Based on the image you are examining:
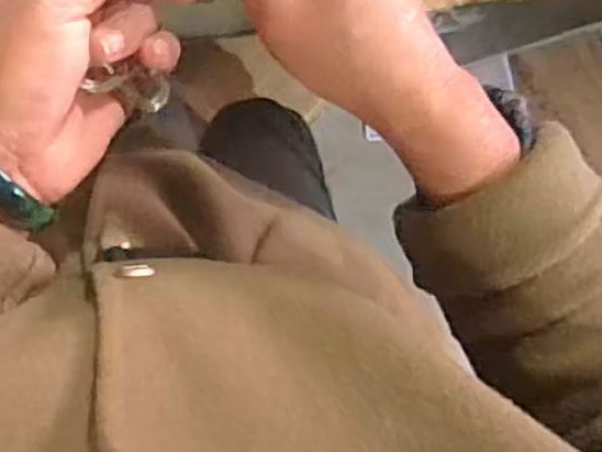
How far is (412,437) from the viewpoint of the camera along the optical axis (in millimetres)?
246

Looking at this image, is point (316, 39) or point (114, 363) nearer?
point (114, 363)

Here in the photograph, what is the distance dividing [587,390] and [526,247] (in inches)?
2.65

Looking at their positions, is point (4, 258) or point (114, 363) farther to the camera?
point (4, 258)

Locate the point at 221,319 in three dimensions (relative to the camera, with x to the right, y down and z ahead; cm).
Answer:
(-3.0, 3.3, 28.3)

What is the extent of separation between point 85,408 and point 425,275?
6.92 inches

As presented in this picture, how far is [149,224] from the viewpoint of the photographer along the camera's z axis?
0.421 metres

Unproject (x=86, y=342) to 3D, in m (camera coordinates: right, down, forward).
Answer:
(-0.072, 0.039, 0.258)

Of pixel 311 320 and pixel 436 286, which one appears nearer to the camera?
pixel 311 320

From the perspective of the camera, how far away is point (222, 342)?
0.273m

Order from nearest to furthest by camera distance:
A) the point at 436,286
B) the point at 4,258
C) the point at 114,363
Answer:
1. the point at 114,363
2. the point at 4,258
3. the point at 436,286

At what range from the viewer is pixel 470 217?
31.5cm

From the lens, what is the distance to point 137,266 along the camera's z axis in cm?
31.3

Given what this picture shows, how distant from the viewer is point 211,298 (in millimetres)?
292

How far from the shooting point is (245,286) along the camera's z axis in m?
0.306

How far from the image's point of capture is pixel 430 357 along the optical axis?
0.268 metres

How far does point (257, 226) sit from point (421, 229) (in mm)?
133

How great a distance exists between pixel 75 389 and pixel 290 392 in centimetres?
6.9

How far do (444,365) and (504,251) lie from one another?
0.068 m

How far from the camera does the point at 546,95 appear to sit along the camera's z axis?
3.503ft

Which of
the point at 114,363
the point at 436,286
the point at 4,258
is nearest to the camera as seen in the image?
the point at 114,363

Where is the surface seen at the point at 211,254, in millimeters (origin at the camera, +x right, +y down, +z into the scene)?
(-50, 15, 426)

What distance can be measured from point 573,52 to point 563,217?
2.362ft
